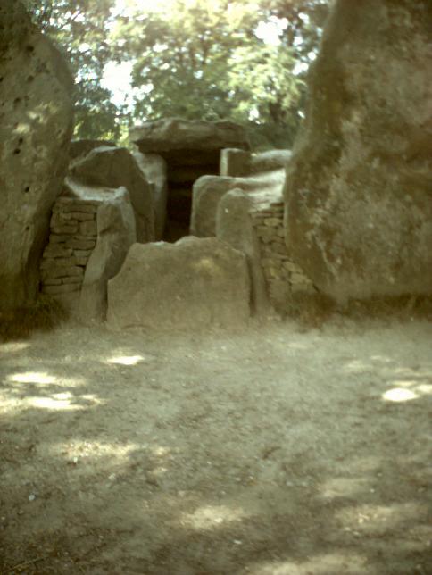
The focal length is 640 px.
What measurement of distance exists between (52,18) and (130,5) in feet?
5.82

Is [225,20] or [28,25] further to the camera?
[225,20]

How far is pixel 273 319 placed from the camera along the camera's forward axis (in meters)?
6.09

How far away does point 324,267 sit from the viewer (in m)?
6.09

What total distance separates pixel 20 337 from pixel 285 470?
317 cm

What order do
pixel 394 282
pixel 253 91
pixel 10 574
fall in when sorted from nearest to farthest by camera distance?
pixel 10 574
pixel 394 282
pixel 253 91

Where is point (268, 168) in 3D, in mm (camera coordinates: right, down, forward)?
(695, -1585, 8516)

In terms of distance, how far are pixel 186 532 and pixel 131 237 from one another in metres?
4.39

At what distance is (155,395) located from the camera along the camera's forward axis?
4.39 metres

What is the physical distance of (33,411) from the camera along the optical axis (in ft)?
13.4

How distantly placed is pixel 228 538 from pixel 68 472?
3.30 feet

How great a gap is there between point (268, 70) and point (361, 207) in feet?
21.0

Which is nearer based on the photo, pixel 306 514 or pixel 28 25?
pixel 306 514

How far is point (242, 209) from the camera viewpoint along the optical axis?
656 centimetres

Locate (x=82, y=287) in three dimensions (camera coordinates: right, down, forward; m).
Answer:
(-1.32, 0.00, 6.32)

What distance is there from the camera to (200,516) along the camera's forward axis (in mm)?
2865

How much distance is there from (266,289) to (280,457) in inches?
119

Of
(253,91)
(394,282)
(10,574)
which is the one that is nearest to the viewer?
(10,574)

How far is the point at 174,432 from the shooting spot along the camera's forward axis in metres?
3.79

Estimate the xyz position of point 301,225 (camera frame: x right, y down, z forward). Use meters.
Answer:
(0.82, -0.60, 6.19)

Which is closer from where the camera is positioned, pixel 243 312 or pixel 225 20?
pixel 243 312

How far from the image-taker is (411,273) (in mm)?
5922

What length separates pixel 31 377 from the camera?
472cm
